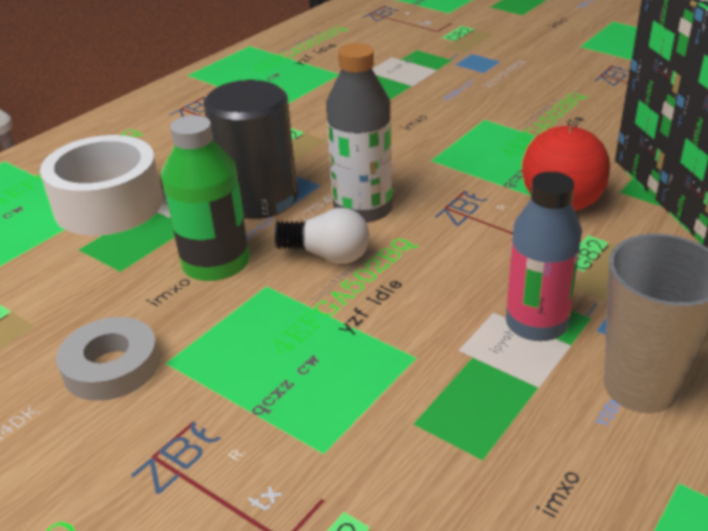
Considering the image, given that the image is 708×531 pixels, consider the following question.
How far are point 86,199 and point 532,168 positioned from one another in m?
0.397

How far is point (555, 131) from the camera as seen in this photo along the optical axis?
742 mm

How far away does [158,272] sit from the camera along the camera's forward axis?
72.5 centimetres

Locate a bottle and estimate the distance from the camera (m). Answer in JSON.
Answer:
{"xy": [360, 137], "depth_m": 0.715}

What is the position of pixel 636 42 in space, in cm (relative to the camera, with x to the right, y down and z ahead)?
(26.6, -21.0, 75.6)

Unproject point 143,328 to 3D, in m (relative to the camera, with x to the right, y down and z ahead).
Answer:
(-0.157, 0.047, 0.640)

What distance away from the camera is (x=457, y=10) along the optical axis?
1.187 meters

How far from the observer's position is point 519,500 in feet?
1.703

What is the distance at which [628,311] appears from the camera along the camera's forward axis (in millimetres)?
518

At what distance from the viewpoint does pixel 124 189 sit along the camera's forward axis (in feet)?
2.479

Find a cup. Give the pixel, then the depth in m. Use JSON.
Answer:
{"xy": [652, 326], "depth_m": 0.511}

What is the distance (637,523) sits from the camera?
0.500m

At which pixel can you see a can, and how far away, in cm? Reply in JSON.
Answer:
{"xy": [255, 142], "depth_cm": 72.9}

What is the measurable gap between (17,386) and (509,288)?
369 mm

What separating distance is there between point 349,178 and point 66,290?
0.256m

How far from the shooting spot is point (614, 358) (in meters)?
0.556
